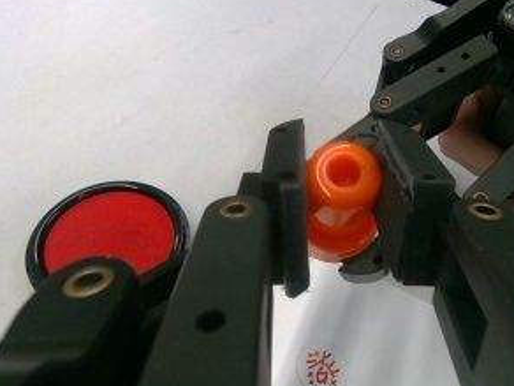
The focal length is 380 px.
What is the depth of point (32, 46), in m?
0.258
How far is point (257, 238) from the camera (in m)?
0.071
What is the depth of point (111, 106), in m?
0.241
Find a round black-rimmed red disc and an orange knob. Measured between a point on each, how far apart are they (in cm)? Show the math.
Round black-rimmed red disc: at (120, 221), depth ≈ 18.3 cm
Orange knob: at (342, 175), depth ≈ 10.6 cm
Offset in the image plane ≈ 10.2 cm
Depth offset = 18.3 - 10.6 = 7.7 cm
Total distance = √(offset in the image plane² + depth offset²) = √(10.2² + 7.7²) = 12.8 cm
